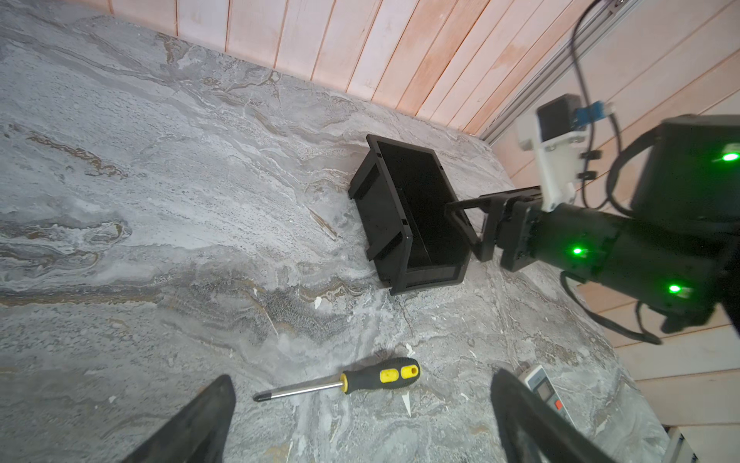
Input: How far is it, along the gripper's heading, from the fingertips to the screwdriver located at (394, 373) (m)?
Output: 0.101
Input: Can you see if the screwdriver is left of the fingertips?
Output: No
